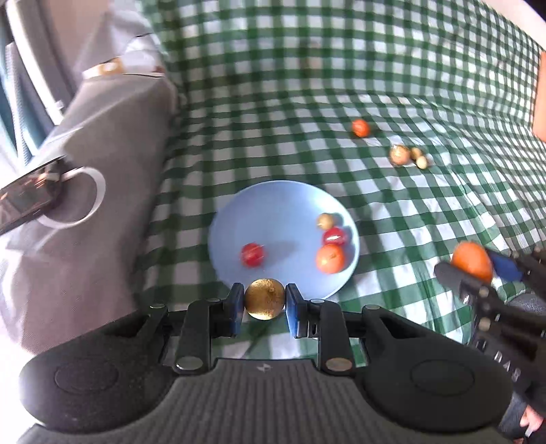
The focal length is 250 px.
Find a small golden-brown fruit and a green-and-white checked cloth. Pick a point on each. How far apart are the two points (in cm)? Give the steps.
Small golden-brown fruit: at (264, 298), depth ~ 12.9 cm
Green-and-white checked cloth: at (392, 212), depth ~ 37.1 cm
Offset in the image plane ~ 21.1 cm
Depth offset = 37.1 - 12.9 = 24.2 cm
Total distance = sqrt(offset in the image plane**2 + depth offset**2) = sqrt(21.1**2 + 24.2**2) = 32.1 cm
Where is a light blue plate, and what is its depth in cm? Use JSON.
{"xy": [273, 208], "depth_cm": 36.9}
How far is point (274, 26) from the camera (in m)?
0.449
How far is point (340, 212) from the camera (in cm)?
34.7
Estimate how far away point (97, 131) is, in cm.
27.0
